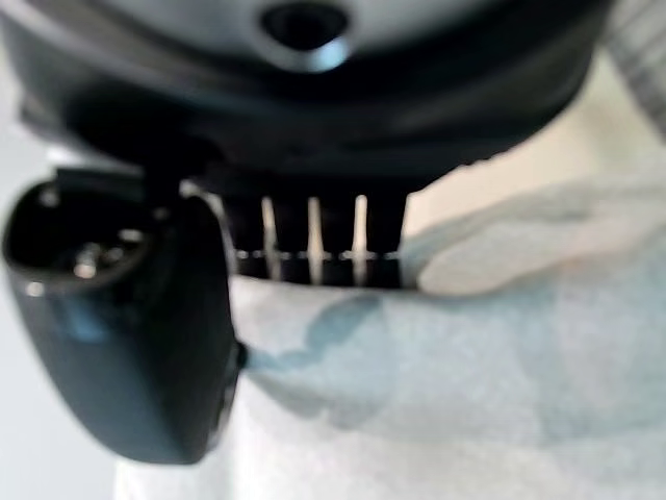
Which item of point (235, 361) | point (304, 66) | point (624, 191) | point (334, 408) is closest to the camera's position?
point (304, 66)

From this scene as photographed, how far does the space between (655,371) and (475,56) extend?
0.123m

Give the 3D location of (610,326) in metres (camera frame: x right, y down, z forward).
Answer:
(0.096, 0.023, 0.108)

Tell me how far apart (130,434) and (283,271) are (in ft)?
0.218

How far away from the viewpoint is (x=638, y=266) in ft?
0.360

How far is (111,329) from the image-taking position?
5.9cm

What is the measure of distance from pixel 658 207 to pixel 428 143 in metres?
0.139

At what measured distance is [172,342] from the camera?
0.070m

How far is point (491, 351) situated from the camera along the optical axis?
114mm

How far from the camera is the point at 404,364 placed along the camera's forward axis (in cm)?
11.7

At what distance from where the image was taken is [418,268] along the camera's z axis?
0.459 ft

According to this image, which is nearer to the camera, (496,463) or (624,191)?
(496,463)

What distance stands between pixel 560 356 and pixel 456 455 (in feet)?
0.170

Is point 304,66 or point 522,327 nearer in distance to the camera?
point 304,66

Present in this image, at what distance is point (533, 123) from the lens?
6.1 cm

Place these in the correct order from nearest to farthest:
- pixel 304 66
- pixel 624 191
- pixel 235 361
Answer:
pixel 304 66
pixel 235 361
pixel 624 191

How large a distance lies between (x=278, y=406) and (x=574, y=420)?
0.357ft

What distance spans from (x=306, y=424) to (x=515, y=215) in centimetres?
13.4

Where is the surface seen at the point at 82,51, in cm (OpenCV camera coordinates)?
(-3.1, -2.6, 3.8)

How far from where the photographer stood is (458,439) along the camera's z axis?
0.116 meters

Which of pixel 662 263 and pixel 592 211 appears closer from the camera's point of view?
pixel 662 263

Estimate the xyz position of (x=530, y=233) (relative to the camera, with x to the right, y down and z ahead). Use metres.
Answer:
(0.087, -0.012, 0.139)

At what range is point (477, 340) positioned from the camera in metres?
0.114
